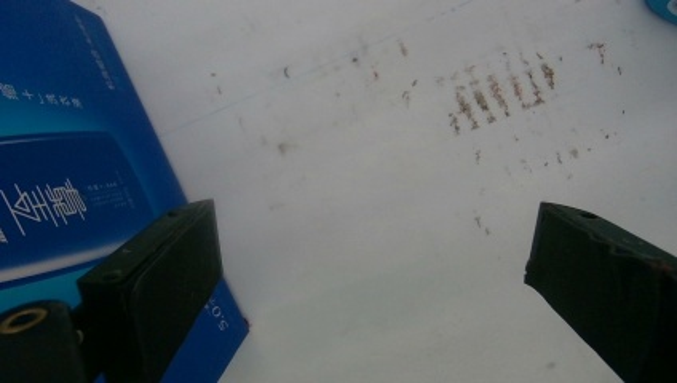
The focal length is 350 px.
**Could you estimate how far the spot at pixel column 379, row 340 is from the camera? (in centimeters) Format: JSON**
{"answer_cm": 26.0}

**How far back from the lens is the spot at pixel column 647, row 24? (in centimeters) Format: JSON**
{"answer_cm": 21.6}

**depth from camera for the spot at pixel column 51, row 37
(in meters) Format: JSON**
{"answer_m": 0.182}

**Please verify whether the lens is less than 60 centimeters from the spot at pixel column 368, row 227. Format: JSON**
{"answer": true}

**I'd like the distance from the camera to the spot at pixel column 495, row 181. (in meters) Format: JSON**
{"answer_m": 0.236}

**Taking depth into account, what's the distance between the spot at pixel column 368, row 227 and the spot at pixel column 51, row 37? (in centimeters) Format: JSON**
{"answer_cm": 21.3}

